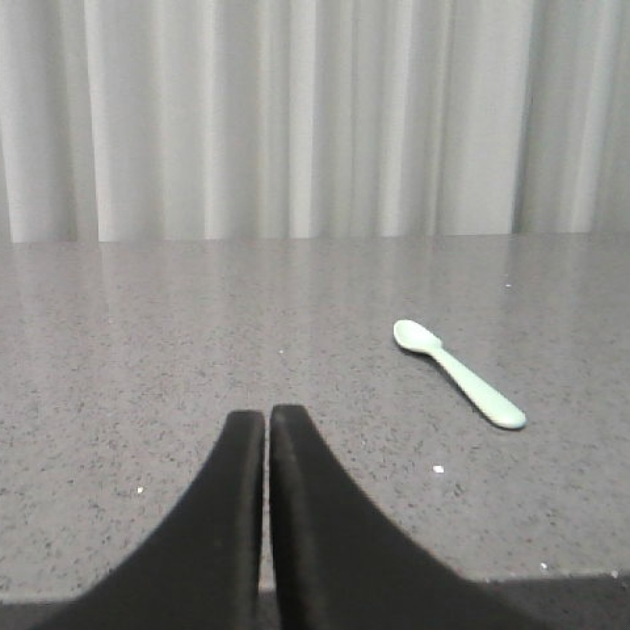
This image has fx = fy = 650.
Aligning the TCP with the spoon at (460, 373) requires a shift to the right.
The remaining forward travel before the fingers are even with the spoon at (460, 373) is 29.4cm.
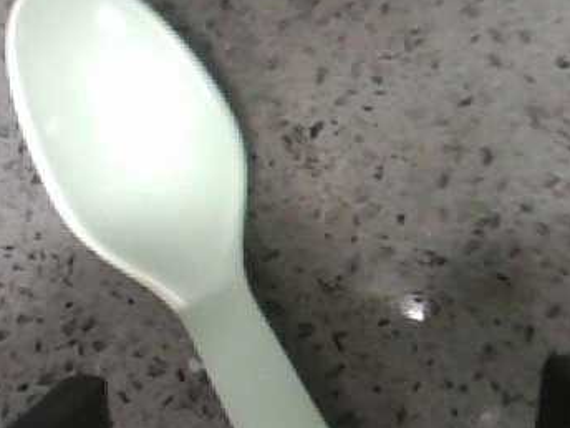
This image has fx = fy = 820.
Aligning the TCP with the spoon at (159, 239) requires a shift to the left.
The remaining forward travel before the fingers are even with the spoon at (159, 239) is 2.6cm.
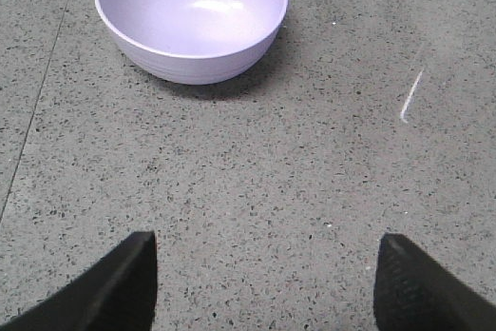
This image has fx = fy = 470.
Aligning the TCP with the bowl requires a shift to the left.
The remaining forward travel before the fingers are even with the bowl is 30.2cm.
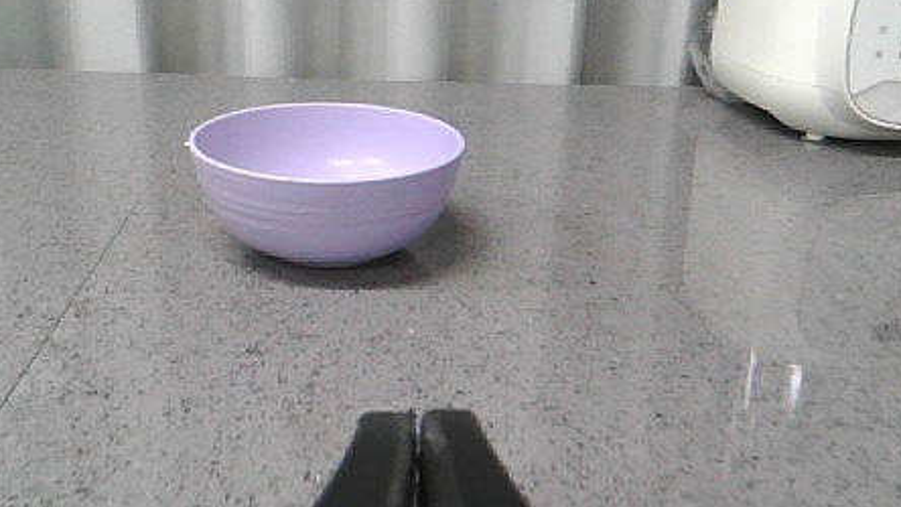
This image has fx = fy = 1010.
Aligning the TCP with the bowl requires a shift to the left.
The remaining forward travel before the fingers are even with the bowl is 30.8cm.
